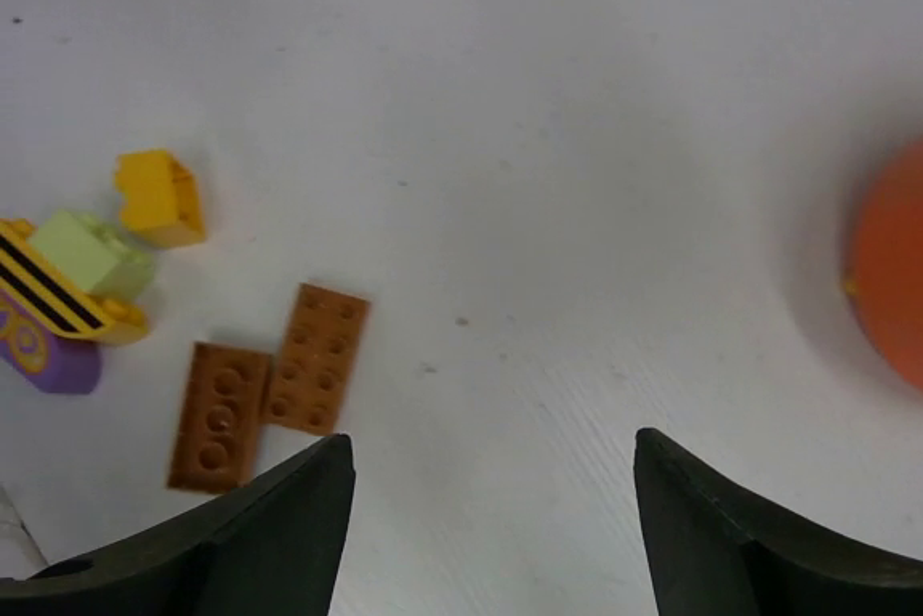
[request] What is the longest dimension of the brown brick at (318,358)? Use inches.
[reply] 2.5
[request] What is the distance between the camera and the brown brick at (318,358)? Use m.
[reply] 0.277
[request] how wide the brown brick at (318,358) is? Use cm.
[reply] 3.2
